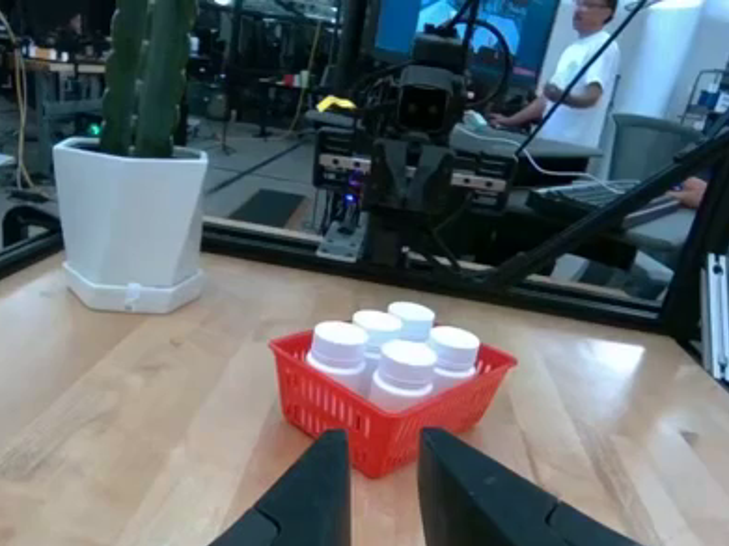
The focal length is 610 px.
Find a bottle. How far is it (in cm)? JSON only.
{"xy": [403, 388], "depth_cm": 38.1}
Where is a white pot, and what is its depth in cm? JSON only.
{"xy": [125, 196], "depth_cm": 50.9}
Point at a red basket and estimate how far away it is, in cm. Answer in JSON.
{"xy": [325, 407], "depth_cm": 38.5}
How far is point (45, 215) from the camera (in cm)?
71.4
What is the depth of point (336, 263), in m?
0.746
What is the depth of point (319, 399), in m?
0.387
